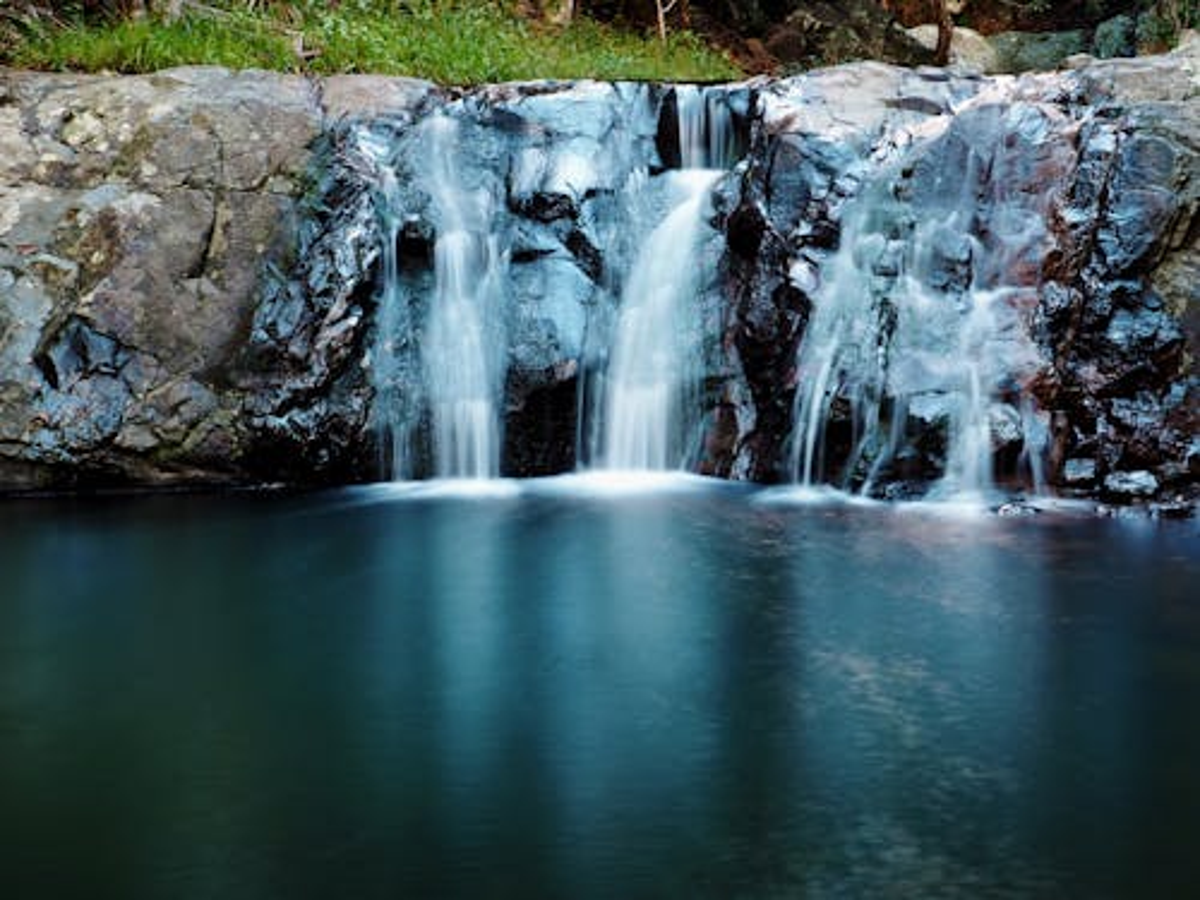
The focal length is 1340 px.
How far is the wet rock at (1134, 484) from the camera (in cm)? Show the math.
Opposite edges: (1102, 484), (1159, 484)
Actual size ≈ 37.6 cm
Size in pixels = 1159 − 1102 = 57 px
Distance = focal length × actual size / size in pixels = 1340 × 37.6 / 57 = 883.9 cm
